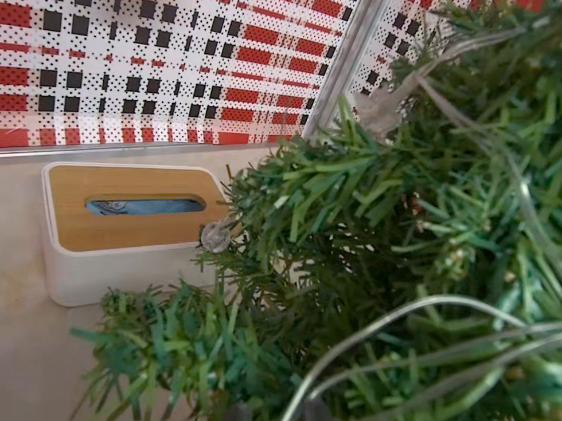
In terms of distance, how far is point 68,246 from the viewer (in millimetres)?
306

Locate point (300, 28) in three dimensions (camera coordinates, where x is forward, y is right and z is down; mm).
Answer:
(673, 32, -297)

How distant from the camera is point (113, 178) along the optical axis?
390mm

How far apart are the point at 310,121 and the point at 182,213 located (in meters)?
0.505

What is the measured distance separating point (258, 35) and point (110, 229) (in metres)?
0.422

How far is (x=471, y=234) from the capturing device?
102 mm

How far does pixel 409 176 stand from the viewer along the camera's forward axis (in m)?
0.120

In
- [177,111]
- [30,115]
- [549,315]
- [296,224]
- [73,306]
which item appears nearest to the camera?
[549,315]

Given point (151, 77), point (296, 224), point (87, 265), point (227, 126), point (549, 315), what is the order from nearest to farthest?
point (549, 315), point (296, 224), point (87, 265), point (151, 77), point (227, 126)

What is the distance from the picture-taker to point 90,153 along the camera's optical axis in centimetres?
52.3

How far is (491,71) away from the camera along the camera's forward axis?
116 mm

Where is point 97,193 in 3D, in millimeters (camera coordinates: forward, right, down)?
(366, -176, -15)

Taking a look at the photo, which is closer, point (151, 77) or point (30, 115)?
point (30, 115)

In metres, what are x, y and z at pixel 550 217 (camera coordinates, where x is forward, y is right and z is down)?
(0.102, 0.069, 0.002)

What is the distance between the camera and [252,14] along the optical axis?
0.596 metres

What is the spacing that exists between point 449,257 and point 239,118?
0.647 meters

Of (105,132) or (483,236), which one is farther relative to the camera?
(105,132)

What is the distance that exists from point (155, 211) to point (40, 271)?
0.112 m

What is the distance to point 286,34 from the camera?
66.1cm

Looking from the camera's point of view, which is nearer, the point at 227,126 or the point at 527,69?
the point at 527,69

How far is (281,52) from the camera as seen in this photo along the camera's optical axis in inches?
26.81

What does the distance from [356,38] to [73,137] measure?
0.524m

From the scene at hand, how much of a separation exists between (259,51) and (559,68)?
601 mm
